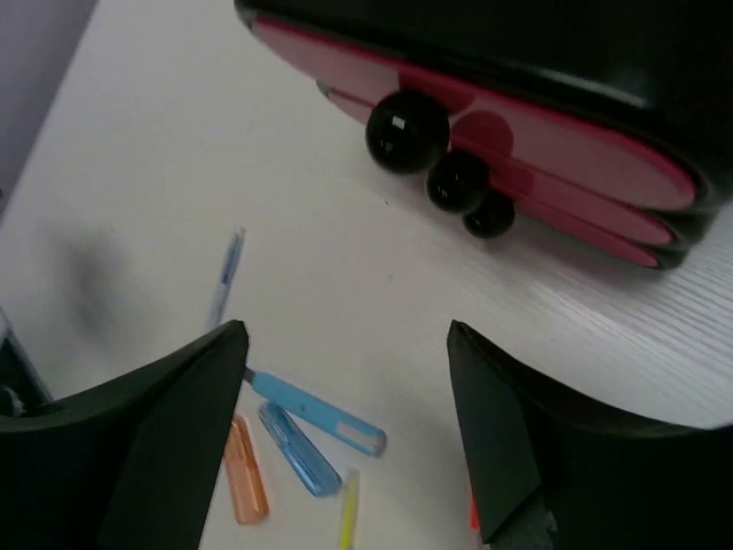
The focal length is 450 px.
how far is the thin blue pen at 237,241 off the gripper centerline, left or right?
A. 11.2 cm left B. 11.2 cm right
A.
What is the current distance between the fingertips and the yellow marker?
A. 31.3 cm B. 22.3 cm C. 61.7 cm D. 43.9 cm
B.
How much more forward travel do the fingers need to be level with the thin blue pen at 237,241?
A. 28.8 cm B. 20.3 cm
B.
